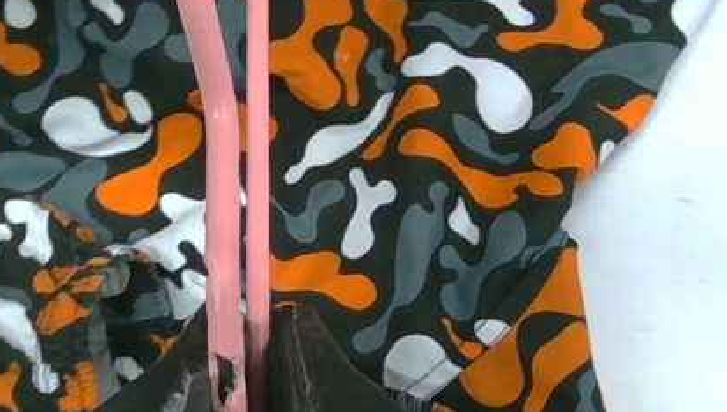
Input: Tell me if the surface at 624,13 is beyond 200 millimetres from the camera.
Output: Yes.
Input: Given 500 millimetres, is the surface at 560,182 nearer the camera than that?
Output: Yes.
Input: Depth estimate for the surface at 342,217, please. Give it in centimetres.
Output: 33.2 centimetres.
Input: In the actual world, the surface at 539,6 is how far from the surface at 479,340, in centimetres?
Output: 16.4 centimetres.
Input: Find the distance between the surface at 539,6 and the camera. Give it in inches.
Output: 14.4 inches.
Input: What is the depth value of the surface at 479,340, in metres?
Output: 0.298 metres.
